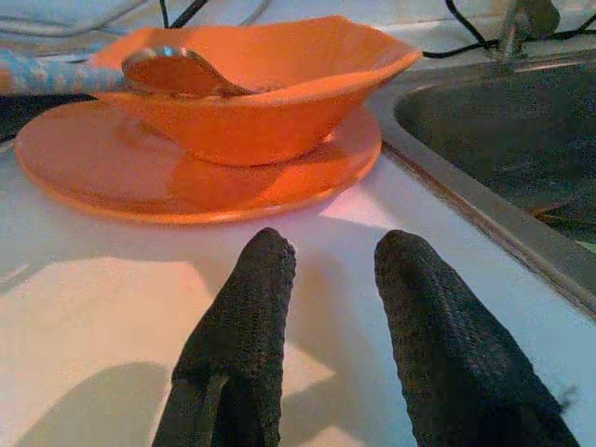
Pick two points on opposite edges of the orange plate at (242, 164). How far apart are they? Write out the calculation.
True span ≈ 17.8 cm
Edge pixels: (18, 159), (370, 168)
Span in the image = sqrt((370 - 18)^2 + (168 - 159)^2) = 352 px
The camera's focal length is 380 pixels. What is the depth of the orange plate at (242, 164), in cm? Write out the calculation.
Depth = focal length * true span / span in the image = 380 * 17.8 / 352 = 19.2 cm
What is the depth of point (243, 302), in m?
0.069
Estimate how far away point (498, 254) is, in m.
0.158
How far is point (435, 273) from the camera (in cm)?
7.4
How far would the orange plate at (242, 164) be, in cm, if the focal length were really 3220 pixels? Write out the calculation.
Depth = focal length * true span / span in the image = 3220 * 17.8 / 352 = 162.8 cm
